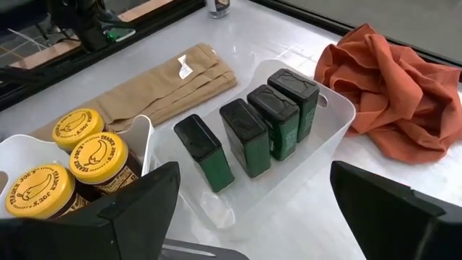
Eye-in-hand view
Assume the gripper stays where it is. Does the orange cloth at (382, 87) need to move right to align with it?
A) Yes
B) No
B

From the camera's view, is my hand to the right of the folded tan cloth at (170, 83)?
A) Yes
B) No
A

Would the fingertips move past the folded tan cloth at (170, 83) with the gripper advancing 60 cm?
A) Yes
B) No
A

